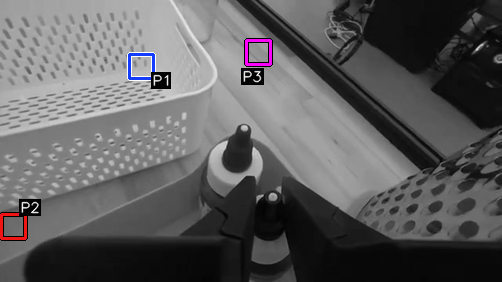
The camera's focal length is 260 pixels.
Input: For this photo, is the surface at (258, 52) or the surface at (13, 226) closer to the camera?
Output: the surface at (13, 226)
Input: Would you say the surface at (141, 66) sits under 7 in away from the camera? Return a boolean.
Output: false
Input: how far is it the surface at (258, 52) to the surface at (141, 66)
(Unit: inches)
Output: 6.3 in
